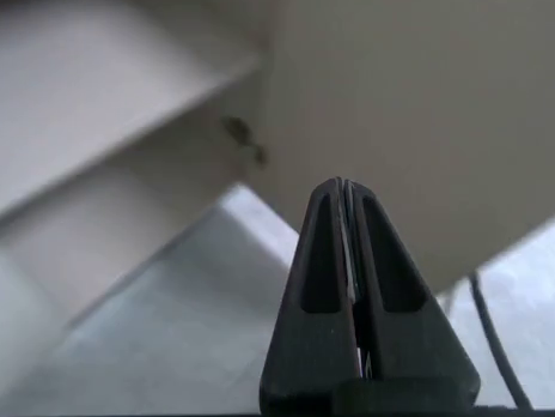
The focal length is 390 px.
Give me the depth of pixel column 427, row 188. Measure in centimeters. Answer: approx. 48.2 centimeters
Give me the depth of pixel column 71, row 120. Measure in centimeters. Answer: approx. 37.9 centimeters
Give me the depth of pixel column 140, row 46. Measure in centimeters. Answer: approx. 45.8 centimeters
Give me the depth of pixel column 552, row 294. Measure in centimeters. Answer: approx. 97.2 centimeters
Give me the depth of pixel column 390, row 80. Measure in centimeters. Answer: approx. 43.1 centimeters
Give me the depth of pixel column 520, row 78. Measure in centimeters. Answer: approx. 33.9 centimeters
